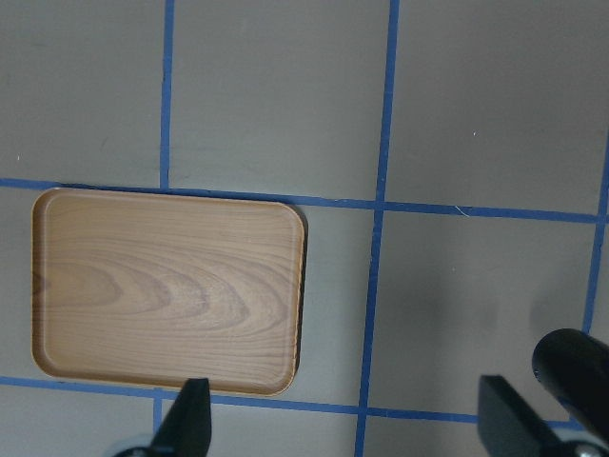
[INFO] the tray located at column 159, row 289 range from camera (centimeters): 51.0
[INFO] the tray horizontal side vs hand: left
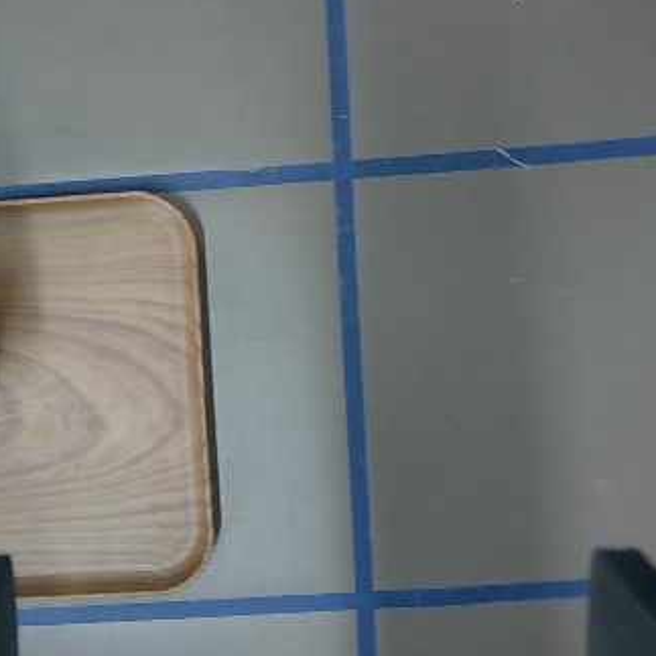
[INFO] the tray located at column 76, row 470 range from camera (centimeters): 52.8
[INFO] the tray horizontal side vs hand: left
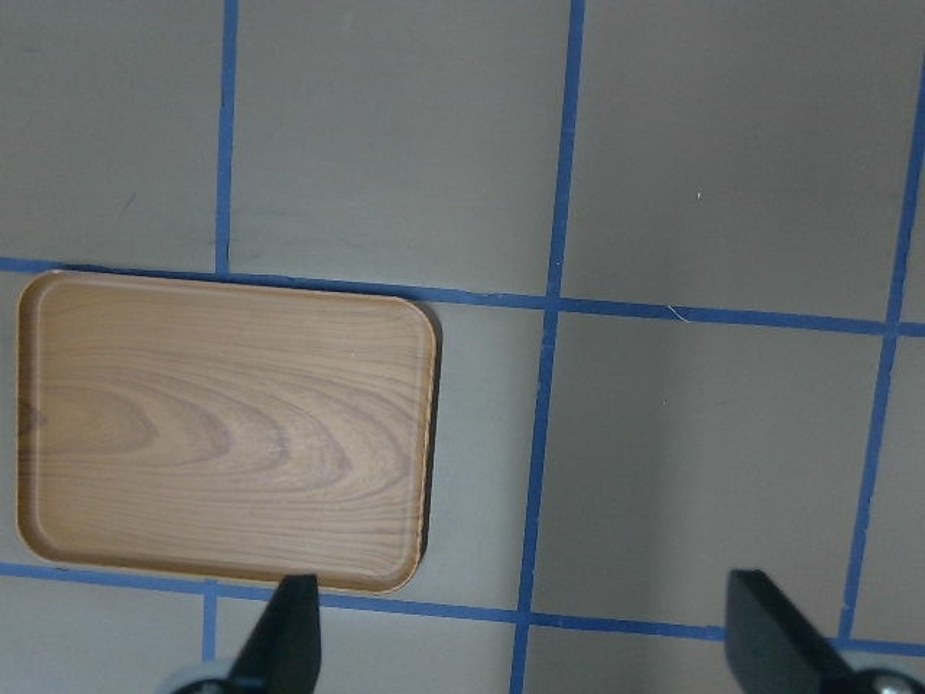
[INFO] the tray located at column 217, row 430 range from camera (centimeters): 50.4
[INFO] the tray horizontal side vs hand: left
